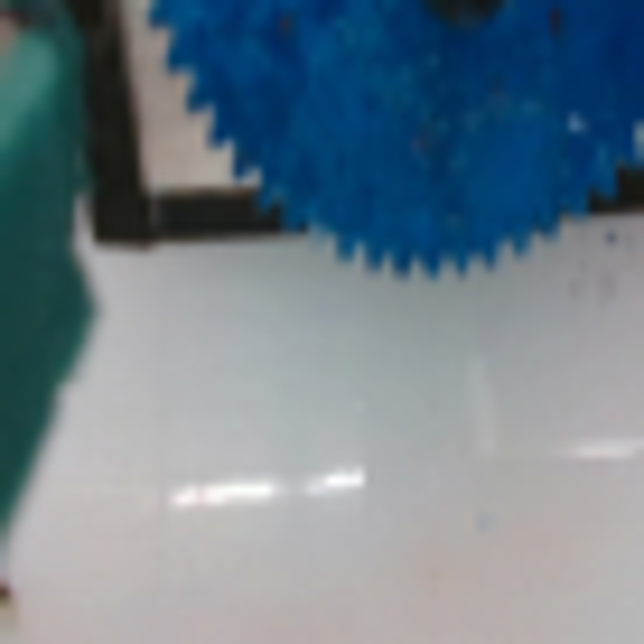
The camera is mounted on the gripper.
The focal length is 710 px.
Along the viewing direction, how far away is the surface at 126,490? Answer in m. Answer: 0.375 m.
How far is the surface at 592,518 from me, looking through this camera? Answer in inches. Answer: 14.4 in.
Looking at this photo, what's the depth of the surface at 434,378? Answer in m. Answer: 0.347 m.
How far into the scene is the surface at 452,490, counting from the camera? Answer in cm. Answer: 36.1 cm.
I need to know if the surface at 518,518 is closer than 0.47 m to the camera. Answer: Yes.
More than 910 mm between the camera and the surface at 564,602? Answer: No.
